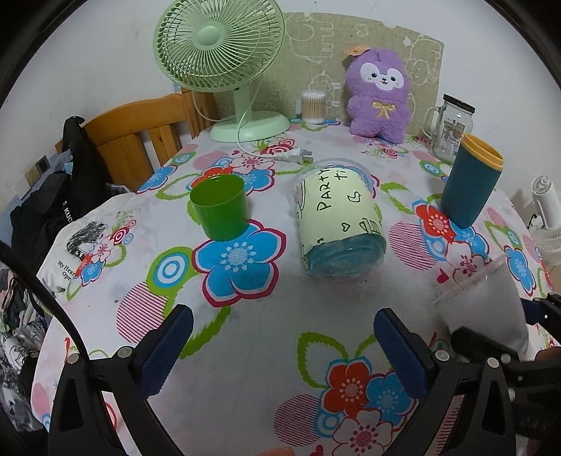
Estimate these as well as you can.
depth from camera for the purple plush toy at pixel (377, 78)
0.296 m
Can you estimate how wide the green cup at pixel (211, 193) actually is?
0.048 m
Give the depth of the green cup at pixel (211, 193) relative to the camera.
0.199 m
